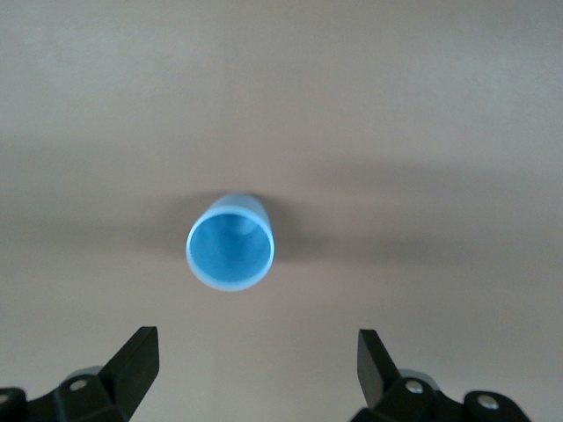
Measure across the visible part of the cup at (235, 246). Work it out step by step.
True size ≈ 8.1 cm
Endpoints: (202, 213), (265, 276)
Size in the image = √((265 - 202)² + (276 - 213)²) = 89 px
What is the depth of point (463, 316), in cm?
45.3
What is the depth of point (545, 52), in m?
0.357
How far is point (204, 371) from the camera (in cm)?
46.9
